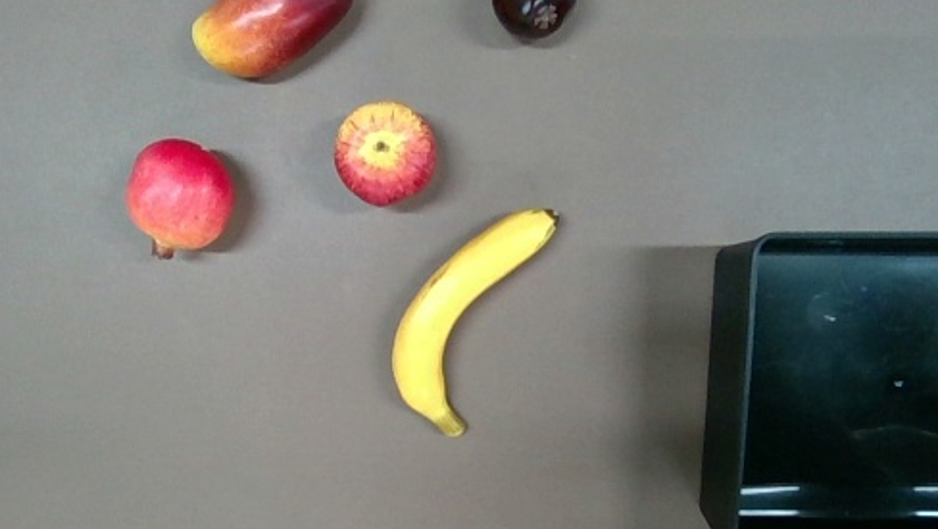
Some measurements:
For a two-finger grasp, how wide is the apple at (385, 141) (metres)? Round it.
0.07 m

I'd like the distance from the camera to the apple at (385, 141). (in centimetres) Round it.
52 cm

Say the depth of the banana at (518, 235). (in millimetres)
552 mm

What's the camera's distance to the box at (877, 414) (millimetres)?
598 mm

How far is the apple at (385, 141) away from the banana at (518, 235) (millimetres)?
118 mm

